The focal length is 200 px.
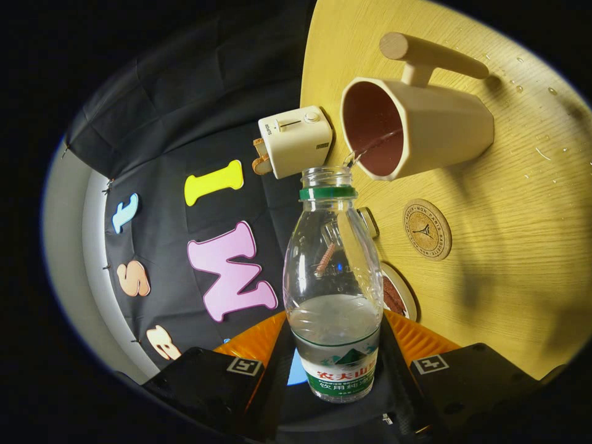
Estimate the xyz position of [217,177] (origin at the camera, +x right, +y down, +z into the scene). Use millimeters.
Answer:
(-333, -211, 786)

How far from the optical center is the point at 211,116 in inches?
31.79

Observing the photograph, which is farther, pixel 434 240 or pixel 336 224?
pixel 434 240

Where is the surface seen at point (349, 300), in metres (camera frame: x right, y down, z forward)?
(0.026, 0.046, 0.093)

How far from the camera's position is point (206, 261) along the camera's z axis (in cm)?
67.7

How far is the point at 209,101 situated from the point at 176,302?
993mm

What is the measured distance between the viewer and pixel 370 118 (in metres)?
0.136

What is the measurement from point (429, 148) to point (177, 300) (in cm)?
89.1

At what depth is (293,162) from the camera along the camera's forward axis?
481mm

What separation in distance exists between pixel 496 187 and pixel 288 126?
39.5 centimetres

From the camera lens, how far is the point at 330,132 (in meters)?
0.400

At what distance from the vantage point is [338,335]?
3.52 inches

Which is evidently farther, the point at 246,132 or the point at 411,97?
the point at 246,132

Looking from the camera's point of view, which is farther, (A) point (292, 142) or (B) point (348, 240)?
(A) point (292, 142)

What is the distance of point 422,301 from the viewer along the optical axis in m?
0.304

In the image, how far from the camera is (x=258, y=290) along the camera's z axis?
2.052ft

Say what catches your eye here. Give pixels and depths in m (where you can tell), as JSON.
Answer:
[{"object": "cup", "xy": [414, 126], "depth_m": 0.080}, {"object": "bottle", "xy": [334, 290], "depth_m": 0.094}, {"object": "wooden table", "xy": [526, 246]}, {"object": "small cream toaster", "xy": [293, 141], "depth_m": 0.398}, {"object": "pale dish", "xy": [401, 295], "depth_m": 0.323}, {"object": "coaster", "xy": [427, 229], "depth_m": 0.232}]

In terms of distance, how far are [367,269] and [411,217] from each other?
0.214 metres
